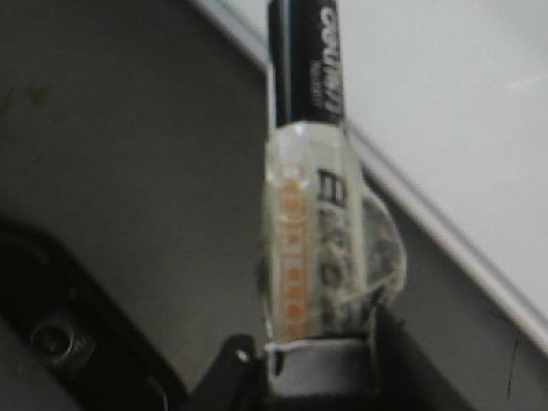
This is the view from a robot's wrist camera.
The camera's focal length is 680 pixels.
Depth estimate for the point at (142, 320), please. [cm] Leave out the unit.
103.1
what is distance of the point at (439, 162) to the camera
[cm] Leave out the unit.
35.9
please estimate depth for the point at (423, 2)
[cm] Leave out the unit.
32.1
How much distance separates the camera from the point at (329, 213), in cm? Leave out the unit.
12.0
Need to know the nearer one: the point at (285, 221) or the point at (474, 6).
point at (285, 221)
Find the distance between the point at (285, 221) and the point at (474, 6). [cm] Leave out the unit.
22.5
